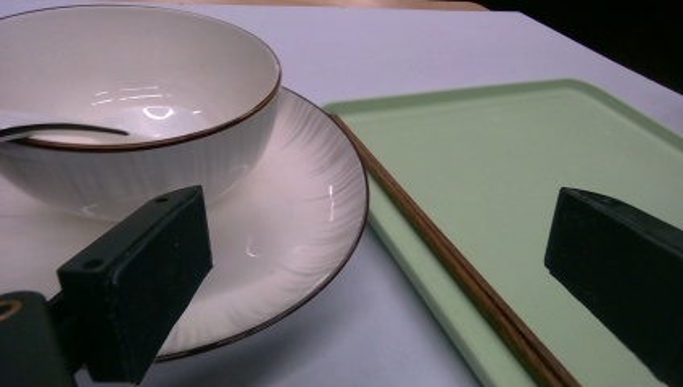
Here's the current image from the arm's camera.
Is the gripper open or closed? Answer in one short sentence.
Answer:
The gripper is open.
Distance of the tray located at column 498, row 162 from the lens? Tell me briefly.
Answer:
Maybe 27.1 centimeters.
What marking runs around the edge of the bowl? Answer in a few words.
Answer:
a thin brown rim line
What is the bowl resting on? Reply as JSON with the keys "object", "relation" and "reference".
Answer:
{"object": "bowl", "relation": "on", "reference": "plate"}
